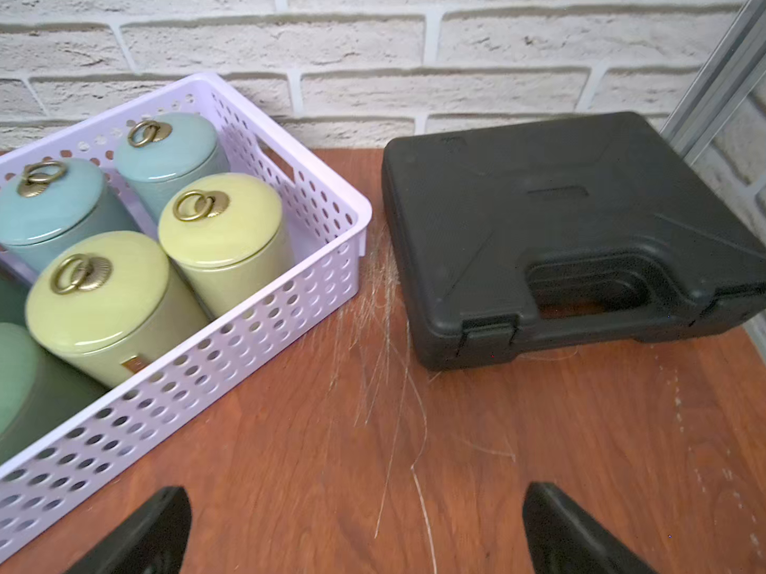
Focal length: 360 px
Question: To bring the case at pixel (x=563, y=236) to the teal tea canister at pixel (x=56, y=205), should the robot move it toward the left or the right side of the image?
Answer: left

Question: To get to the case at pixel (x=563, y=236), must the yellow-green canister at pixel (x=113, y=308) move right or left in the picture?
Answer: right

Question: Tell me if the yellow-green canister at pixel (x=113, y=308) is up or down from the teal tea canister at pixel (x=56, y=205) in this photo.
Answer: down

